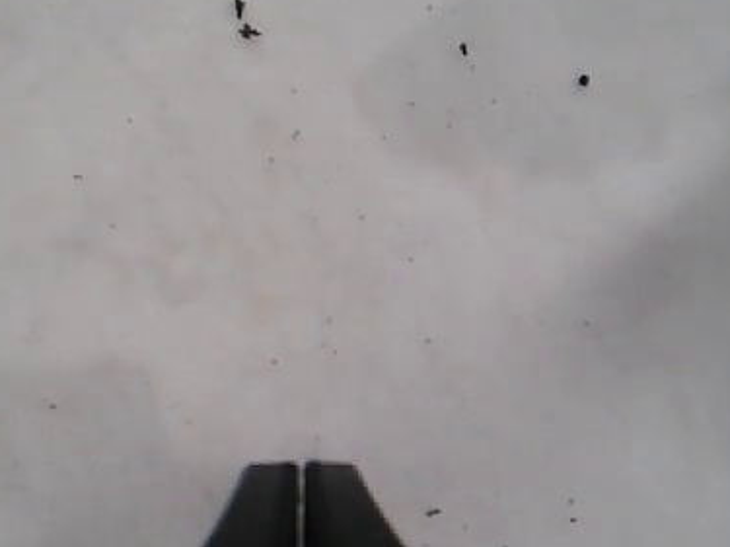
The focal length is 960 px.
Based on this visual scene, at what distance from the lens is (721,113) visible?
29.3cm

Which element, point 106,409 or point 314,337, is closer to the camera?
point 106,409

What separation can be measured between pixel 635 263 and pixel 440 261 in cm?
6.1

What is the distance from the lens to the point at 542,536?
0.207 metres

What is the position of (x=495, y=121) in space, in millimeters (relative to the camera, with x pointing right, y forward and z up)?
(33, 245, 38)

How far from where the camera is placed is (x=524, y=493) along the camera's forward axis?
20.8 cm

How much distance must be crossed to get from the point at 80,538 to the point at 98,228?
0.187 ft

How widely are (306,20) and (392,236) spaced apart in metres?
0.055

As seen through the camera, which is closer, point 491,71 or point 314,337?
point 314,337

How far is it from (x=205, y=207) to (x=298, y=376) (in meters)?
0.039

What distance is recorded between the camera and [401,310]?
209 mm

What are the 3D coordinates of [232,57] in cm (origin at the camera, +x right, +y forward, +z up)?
(-2.9, 21.0, 4.8)

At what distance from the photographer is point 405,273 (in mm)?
213

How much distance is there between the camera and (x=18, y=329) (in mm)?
165

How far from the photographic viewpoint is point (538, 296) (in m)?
0.231

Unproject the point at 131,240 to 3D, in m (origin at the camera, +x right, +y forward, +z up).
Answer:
(-0.045, 0.182, 0.006)

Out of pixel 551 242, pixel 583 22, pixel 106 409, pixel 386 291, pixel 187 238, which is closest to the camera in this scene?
pixel 106 409

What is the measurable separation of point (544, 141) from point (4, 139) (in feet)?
0.447

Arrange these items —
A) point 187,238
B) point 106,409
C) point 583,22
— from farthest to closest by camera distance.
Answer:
1. point 583,22
2. point 187,238
3. point 106,409

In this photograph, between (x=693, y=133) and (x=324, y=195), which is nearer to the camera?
(x=324, y=195)

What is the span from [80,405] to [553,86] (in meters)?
0.155

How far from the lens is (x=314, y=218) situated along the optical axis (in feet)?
0.674

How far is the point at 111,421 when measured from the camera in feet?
0.550
